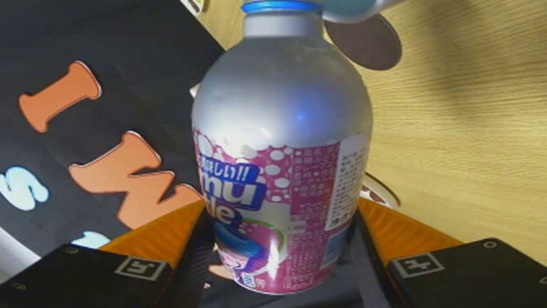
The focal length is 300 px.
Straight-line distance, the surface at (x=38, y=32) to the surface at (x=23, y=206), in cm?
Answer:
approximately 53.9 cm
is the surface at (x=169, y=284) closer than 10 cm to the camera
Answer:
yes
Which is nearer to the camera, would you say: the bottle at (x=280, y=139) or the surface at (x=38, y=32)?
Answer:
the bottle at (x=280, y=139)
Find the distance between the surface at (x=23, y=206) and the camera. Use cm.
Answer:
approximately 61.7 cm
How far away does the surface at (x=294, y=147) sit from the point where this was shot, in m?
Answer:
approximately 0.090 m
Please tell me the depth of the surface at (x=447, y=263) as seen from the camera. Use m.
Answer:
approximately 0.078 m
